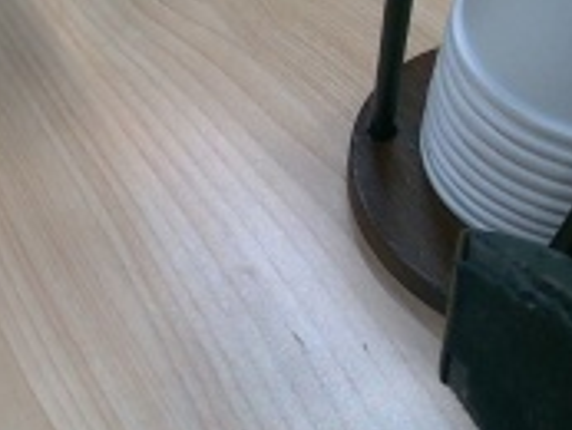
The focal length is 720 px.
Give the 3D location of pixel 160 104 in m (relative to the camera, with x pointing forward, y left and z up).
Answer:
(0.248, 0.044, 0.039)

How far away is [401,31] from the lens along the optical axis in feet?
0.63

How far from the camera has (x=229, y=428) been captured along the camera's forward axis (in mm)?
183

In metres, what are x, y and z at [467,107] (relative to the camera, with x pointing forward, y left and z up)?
(0.184, -0.041, 0.025)

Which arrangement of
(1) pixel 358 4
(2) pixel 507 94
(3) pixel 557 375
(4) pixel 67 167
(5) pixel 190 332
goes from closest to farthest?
(3) pixel 557 375 < (2) pixel 507 94 < (5) pixel 190 332 < (4) pixel 67 167 < (1) pixel 358 4

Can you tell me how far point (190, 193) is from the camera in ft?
0.74

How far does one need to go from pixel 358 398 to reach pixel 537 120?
0.08 metres

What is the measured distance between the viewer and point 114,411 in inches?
7.25

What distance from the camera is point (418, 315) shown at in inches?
8.04

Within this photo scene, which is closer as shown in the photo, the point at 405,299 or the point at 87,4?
the point at 405,299

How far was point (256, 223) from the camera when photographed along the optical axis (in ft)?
0.72

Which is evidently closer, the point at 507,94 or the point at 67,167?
the point at 507,94

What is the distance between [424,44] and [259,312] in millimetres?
119

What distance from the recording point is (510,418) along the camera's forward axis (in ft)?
0.29

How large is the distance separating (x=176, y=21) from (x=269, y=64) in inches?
1.68

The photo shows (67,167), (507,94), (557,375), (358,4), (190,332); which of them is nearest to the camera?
(557,375)

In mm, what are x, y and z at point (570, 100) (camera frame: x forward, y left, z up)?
(162, -56, 23)

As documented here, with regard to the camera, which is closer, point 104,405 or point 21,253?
point 104,405

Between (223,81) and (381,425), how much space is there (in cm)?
12.9

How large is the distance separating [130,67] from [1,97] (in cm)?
4.9

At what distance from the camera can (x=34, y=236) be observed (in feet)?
0.71

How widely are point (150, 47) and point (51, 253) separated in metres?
0.09

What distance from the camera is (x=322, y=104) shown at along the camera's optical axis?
0.25 meters
